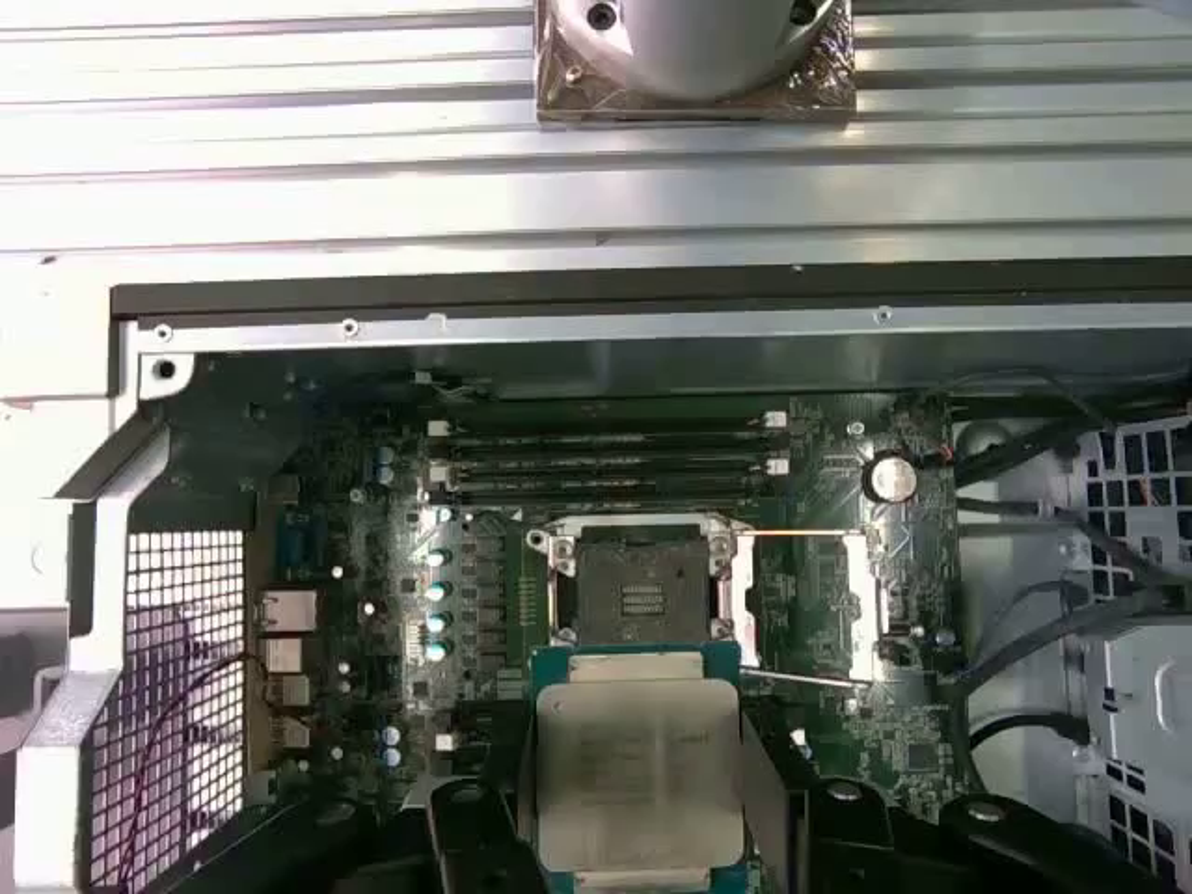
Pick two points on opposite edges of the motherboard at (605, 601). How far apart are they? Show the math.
True span ≈ 30.0 cm
Endpoints: (259, 598), (954, 605)
Span in the image = √((954 − 259)² + (605 − 598)²) = 695 px
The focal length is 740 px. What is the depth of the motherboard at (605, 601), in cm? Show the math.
Depth = focal length × true span ÷ span in the image = 740 × 30.0 ÷ 695 = 31.9 cm
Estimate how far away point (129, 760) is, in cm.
22.4
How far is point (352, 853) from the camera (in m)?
0.100
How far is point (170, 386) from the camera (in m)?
0.194
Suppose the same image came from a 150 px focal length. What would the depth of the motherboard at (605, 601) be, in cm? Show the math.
Depth = focal length × true span ÷ span in the image = 150 × 30.0 ÷ 695 = 6.5 cm
